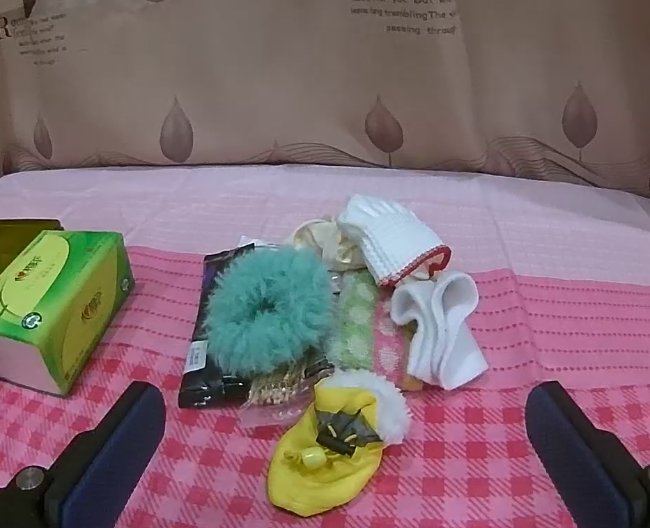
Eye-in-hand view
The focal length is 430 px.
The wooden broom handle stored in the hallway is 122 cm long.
<question>Check if the fluffy teal scrunchie at (269, 320) is closer to camera than the yellow baby sock at (327, 456).</question>
<answer>No.</answer>
<question>how far the spot at (573, 60) from the yellow baby sock at (327, 456)
Answer in m.</question>
<answer>0.511</answer>
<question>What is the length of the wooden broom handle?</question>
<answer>122 cm</answer>
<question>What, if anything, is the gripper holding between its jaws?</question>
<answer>It is holding nothing.</answer>
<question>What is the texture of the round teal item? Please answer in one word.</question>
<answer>Fluffy</answer>
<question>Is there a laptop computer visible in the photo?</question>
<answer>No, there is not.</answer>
